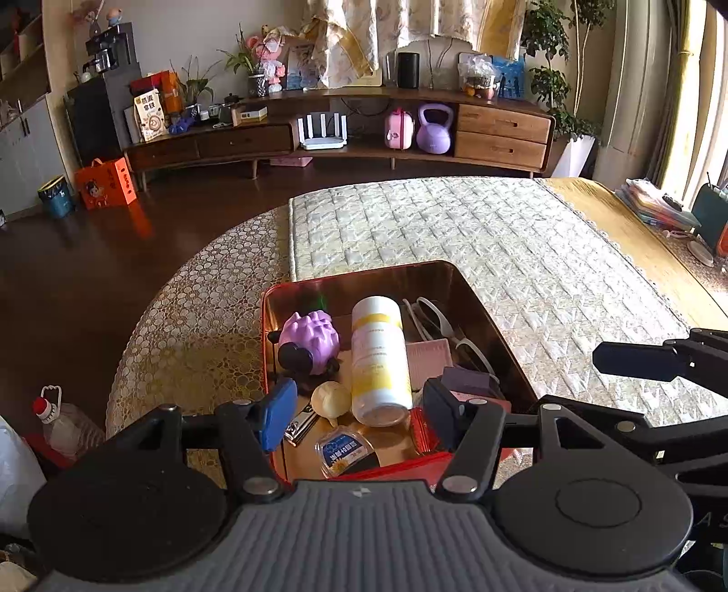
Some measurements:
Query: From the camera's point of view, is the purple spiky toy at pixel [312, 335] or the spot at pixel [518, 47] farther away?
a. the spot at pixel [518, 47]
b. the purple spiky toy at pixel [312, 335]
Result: a.
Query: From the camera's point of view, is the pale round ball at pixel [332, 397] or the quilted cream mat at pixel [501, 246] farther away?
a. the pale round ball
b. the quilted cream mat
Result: b.
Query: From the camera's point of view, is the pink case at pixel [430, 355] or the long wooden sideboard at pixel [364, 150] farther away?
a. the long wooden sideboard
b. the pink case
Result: a.
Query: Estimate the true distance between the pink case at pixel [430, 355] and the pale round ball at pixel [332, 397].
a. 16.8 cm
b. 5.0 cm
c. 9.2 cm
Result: c.
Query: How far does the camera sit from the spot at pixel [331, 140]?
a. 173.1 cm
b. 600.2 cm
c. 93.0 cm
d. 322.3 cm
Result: a.
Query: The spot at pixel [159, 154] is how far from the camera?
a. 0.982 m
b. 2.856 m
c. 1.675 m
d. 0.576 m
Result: c.
